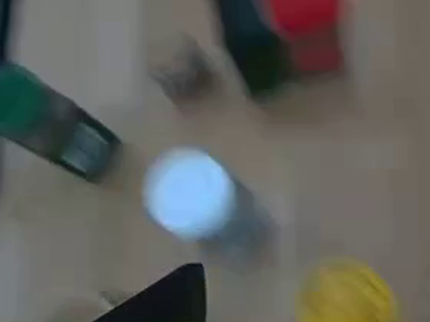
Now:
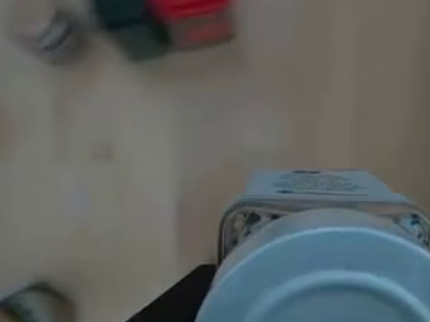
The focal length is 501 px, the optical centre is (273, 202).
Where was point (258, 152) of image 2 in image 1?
[376, 175]
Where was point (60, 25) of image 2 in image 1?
[194, 69]
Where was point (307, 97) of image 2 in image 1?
[423, 119]
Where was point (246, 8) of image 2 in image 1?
[357, 47]
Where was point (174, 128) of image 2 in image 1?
[292, 157]
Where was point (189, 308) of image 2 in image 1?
on the gripper
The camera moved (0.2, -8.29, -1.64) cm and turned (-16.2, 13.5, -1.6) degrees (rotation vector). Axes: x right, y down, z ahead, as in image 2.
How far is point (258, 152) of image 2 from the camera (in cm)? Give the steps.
Same point in image 1: (376, 175)
Lens distortion: small
Without the rotation = (376, 175) rotated by (16.2, -13.5, 1.6) degrees = (261, 30)
Parallax in y = 30 - 152 = -122 px
Pixels from centre = 30 - 202 = -172 px
Depth = (focal length * move down - pixels from centre * move ahead) / parallax = (501 * (-8.29) - (-172) * (-1.64)) / (-122) = (-4153.29 - 282.08) / (-122) = -4435.37 / (-122) = 36.4 cm
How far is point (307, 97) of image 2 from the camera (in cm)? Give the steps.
Same point in image 1: (423, 119)
Lens distortion: small
Without the rotation = (423, 119) rotated by (16.2, -13.5, 1.6) degrees = (312, -28)
Parallax in y = -28 - 97 = -125 px
Pixels from centre = -28 - 202 = -230 px
Depth = (focal length * move down - pixels from centre * move ahead) / parallax = (501 * (-8.29) - (-230) * (-1.64)) / (-125) = (-4153.29 - 377.2) / (-125) = -4530.49 / (-125) = 36.2 cm
